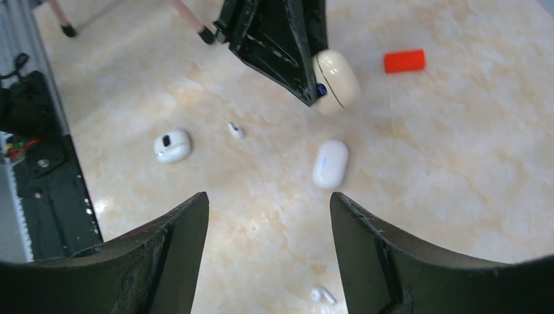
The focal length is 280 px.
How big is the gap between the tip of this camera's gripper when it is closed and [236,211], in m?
0.261

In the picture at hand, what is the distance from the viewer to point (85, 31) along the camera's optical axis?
20.57 inches

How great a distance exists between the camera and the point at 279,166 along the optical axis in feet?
1.310

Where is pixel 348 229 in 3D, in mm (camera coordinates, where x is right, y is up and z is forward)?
(29, -28, 114)

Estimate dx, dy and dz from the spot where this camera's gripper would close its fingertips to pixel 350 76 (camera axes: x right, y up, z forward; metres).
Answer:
(0.063, 0.086, 0.077)

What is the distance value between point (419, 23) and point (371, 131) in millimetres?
174

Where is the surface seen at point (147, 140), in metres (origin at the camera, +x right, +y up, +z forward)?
(-0.207, 0.029, 0.450)

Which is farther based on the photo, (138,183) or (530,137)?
(138,183)

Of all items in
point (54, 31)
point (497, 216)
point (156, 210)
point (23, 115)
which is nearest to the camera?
point (497, 216)

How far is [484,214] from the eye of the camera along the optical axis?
0.338 m

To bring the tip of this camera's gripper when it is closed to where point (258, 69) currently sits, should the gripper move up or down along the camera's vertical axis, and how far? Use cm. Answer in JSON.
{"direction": "up", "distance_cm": 9.6}

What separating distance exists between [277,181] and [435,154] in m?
0.210

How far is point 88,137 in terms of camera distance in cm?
47.4

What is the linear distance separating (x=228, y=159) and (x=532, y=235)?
0.389 m

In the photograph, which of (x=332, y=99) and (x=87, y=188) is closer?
(x=332, y=99)

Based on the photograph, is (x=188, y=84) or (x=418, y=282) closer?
(x=418, y=282)

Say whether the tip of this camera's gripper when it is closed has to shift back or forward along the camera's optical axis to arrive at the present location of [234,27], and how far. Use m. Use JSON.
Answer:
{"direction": "forward", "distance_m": 0.079}

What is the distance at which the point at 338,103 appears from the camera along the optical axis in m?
0.233

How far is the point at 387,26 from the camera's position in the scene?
1.342 feet

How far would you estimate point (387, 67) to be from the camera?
0.385m

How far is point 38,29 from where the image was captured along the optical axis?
0.548 metres

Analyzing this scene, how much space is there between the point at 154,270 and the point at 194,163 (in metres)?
0.358

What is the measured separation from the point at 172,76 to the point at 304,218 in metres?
0.313

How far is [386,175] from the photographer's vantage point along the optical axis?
36.9 cm

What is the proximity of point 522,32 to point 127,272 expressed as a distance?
51.0 cm

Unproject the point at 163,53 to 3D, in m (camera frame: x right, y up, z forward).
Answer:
(-0.193, 0.179, 0.478)

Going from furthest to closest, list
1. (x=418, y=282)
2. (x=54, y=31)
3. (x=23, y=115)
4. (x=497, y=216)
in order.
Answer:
(x=54, y=31) > (x=23, y=115) > (x=497, y=216) > (x=418, y=282)
